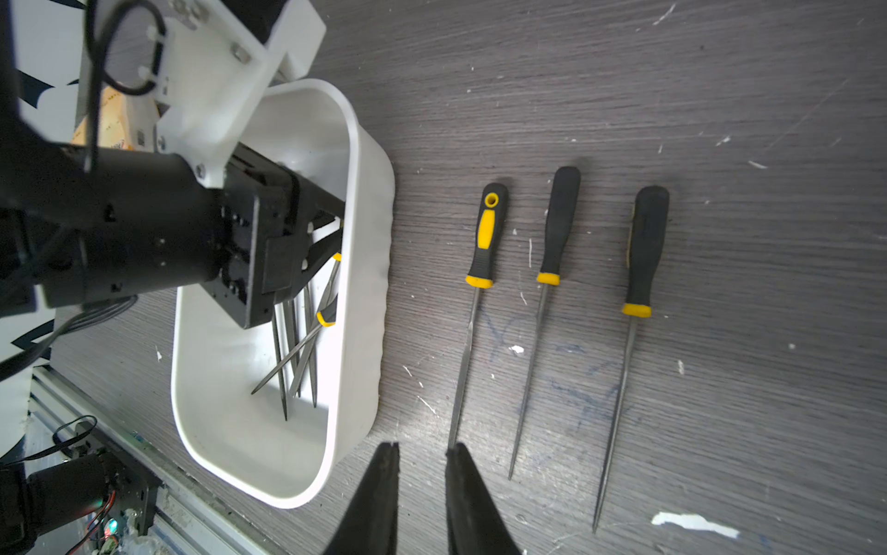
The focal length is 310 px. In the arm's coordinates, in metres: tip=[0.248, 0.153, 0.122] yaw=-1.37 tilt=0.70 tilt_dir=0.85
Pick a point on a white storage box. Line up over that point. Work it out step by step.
White storage box: at (275, 457)
Spot straight below the gripper: (511, 380)
Gap right in the picture ≈ -0.164 m
Gap up in the picture ≈ -0.063 m
Picture right, in the arm's axes = (cos(yaw), sin(yaw)) = (cos(-1.37), sin(-1.37)) = (0.199, -0.980)
Picture up, in the arm's axes = (-sin(yaw), cos(yaw)) = (0.980, 0.199)
Move = gap right × picture right + gap up × picture up = -0.164 × (0.199, -0.980) + (-0.063) × (0.980, 0.199) = (-0.094, 0.148) m
New position = tip + move = (0.248, 0.153) + (-0.094, 0.148) = (0.154, 0.301) m
Length of the move = √((-0.094)² + 0.148²) = 0.175 m
Lined up to begin with (within 0.02 m)? 0.175 ≥ 0.02, so no
